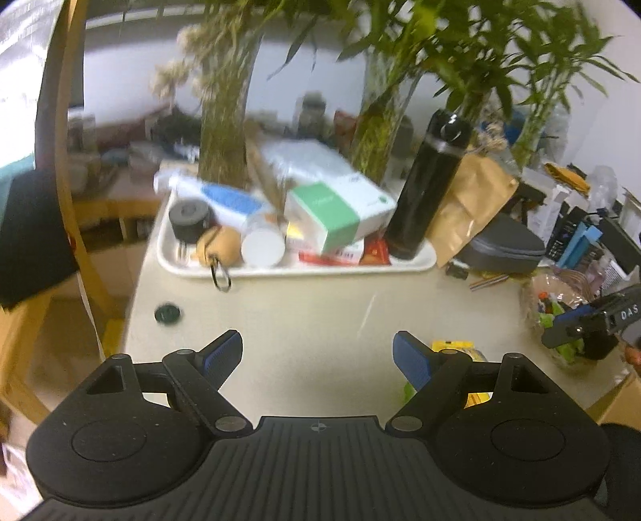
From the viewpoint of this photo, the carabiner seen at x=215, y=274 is 0.33 m away.
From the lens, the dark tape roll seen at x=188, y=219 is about 0.35 m away.
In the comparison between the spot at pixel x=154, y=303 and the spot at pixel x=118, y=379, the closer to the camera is the spot at pixel x=118, y=379.
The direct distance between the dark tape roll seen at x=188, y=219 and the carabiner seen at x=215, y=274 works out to 0.09 m.
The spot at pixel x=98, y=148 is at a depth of 0.66 m.
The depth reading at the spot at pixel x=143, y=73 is 0.65 m.
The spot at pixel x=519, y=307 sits 0.43 m from the camera.
